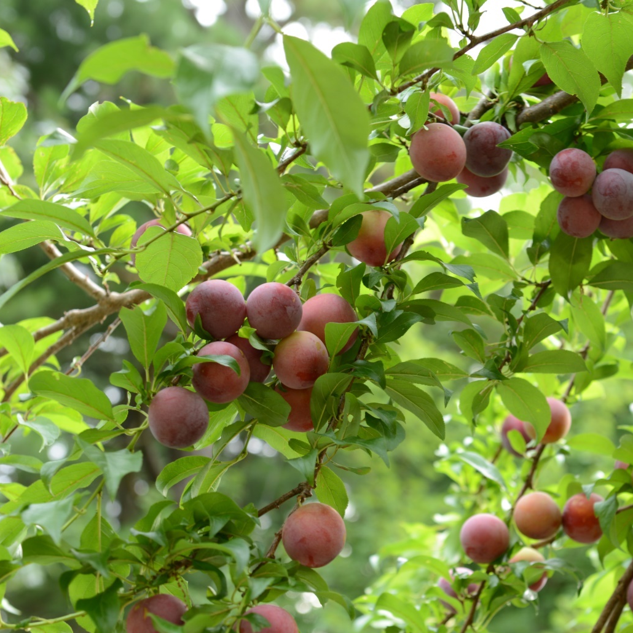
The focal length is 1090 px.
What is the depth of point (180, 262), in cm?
78.2
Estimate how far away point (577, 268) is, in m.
0.877
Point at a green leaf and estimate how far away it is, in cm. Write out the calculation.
Position in the image: (329, 112)
Opposite edges: (292, 35), (362, 195)
Size in the image = √((362 - 292)² + (195 - 35)²) = 175 px
Physical size ≈ 8.9 cm
Distance from the camera = focal length · physical size / size in the image = 1090 · 8.9 / 175 = 55.4 cm
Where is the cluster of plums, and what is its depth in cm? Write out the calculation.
Position in the image: (249, 361)
Opposite edges: (150, 423), (339, 295)
Size in the image = √((339 - 150)² + (423 - 295)²) = 228 px
Physical size ≈ 15.0 cm
Distance from the camera = focal length · physical size / size in the image = 1090 · 15.0 / 228 = 71.7 cm
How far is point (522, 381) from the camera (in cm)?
87.7
